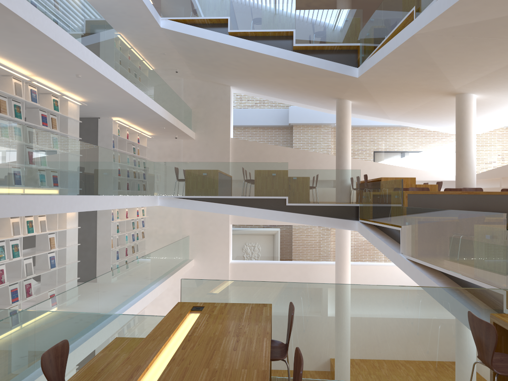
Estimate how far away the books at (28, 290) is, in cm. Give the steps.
Edges: (28, 283), (29, 297)
Actual size ≈ 21.4 cm
Apparent size = √((29 - 28)² + (297 - 283)²) = 14 px
Focal length ≈ 440 px
Distance = focal length · actual size / apparent size = 440 · 21.4 / 14 = 672.6 cm
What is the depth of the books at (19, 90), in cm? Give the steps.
Edges: (17, 82), (19, 96)
Actual size ≈ 20.6 cm
Apparent size = √((19 - 17)² + (96 - 82)²) = 14 px
Distance = focal length · actual size / apparent size = 440 · 20.6 / 14 = 647.4 cm
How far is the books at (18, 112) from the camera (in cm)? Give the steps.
Edges: (17, 104), (18, 118)
Actual size ≈ 21.5 cm
Apparent size = √((18 - 17)² + (118 - 104)²) = 14 px
Distance = focal length · actual size / apparent size = 440 · 21.5 / 14 = 675.7 cm
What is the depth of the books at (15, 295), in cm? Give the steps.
Edges: (14, 288), (15, 302)
Actual size ≈ 21.4 cm
Apparent size = √((15 - 14)² + (302 - 288)²) = 14 px
Distance = focal length · actual size / apparent size = 440 · 21.4 / 14 = 672.6 cm
